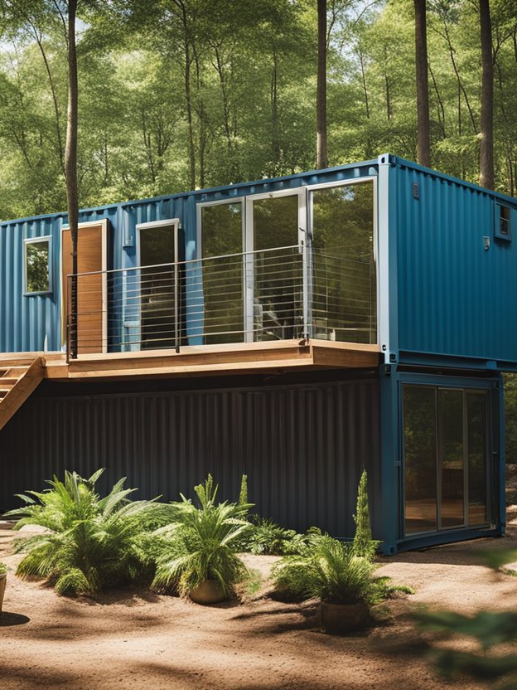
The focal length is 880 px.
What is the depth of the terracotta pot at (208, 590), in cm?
837.5
